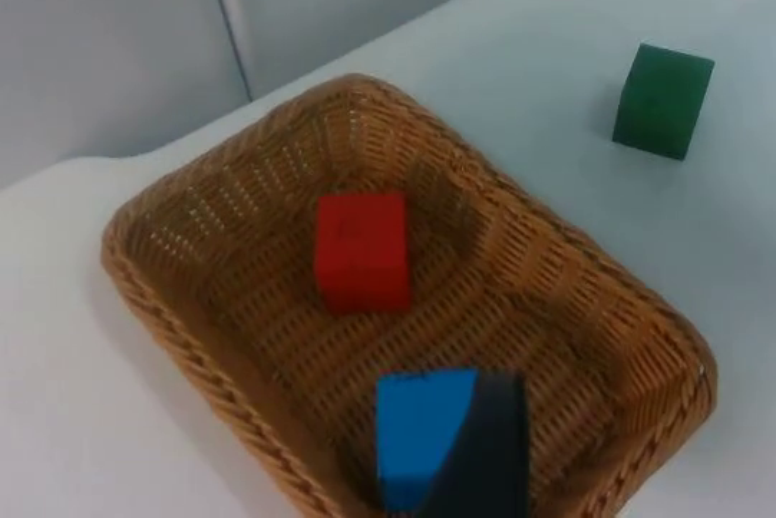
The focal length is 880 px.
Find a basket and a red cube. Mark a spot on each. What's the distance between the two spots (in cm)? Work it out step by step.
Basket: at (580, 237), depth ≈ 46.8 cm
Red cube: at (360, 248), depth ≈ 46.6 cm
Gap across the image ≈ 11.7 cm
Depth gap = 46.8 - 46.6 = 0.2 cm
Total distance = sqrt(gap across the image^2 + depth gap^2) = sqrt(11.7^2 + 0.2^2) = 11.7 cm
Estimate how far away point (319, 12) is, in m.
0.635
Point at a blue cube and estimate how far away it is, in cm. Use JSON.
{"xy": [413, 434], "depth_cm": 40.4}
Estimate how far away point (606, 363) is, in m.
0.474
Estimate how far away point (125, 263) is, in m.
0.457
